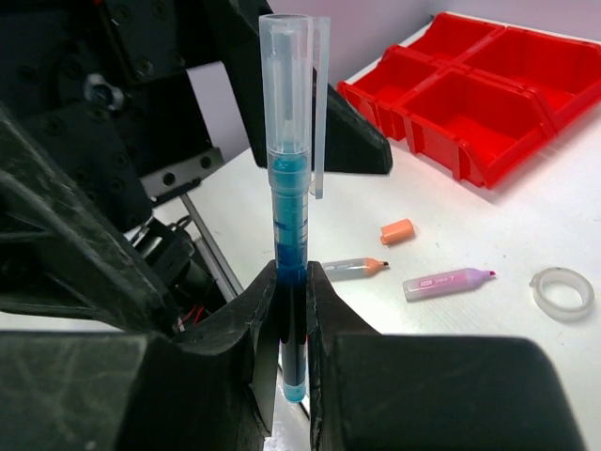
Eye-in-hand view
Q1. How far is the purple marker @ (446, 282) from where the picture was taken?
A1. Approx. 422 mm

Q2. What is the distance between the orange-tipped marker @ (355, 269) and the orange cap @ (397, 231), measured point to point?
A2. Approx. 75 mm

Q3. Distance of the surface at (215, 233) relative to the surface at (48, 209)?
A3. Approx. 555 mm

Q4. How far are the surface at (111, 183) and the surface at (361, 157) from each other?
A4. Approx. 94 mm

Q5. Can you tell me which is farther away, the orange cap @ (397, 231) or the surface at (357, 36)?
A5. The surface at (357, 36)

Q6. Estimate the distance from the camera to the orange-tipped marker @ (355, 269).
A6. Approx. 479 mm

